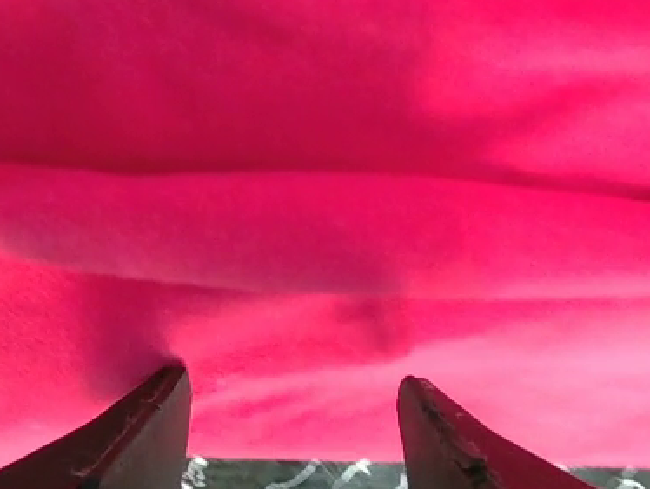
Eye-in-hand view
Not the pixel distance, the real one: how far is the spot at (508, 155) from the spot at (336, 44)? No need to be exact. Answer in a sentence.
Taking depth into account, the spot at (508, 155) and the spot at (336, 44) are 4 cm apart.
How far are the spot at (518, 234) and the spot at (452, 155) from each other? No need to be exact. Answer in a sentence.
The spot at (518, 234) and the spot at (452, 155) are 2 cm apart.
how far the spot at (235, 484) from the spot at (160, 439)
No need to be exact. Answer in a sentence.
As the crow flies, the spot at (235, 484) to the spot at (160, 439) is 10 cm.
